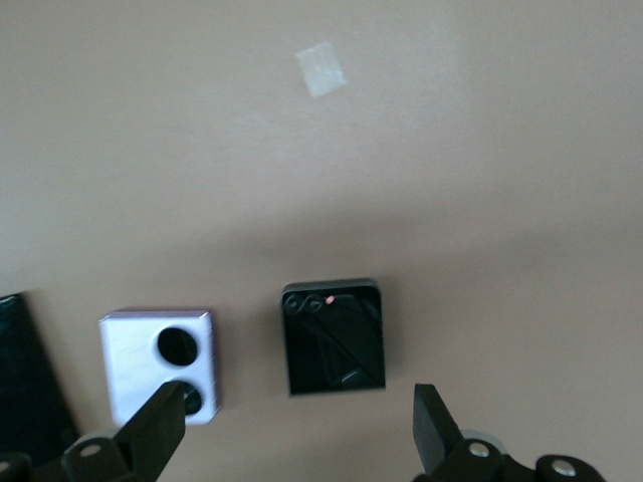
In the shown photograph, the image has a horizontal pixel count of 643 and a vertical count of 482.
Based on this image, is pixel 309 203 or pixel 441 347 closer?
pixel 309 203

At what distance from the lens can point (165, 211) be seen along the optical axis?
27.2cm

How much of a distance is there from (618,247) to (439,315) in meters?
0.139

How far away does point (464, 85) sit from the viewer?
10.21 inches

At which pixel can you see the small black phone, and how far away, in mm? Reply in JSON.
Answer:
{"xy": [334, 336], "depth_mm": 269}

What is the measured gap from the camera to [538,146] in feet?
0.879

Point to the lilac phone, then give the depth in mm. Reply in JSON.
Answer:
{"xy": [160, 363], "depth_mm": 278}

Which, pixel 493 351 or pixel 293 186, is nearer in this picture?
pixel 293 186

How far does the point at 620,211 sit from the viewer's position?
278mm

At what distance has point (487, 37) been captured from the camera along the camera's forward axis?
0.832 ft

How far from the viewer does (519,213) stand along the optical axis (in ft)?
0.907

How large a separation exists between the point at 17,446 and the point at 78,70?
0.279 m

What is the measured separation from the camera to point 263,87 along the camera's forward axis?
0.257 m

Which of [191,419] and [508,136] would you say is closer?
[508,136]

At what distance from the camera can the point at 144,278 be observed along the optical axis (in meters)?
0.282

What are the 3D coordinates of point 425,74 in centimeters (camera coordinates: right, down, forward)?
(6.7, -11.3, 25.8)

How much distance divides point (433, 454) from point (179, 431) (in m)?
0.093

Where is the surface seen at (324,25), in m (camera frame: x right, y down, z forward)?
(0.000, -0.142, 0.250)

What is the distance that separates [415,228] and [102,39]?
242 mm
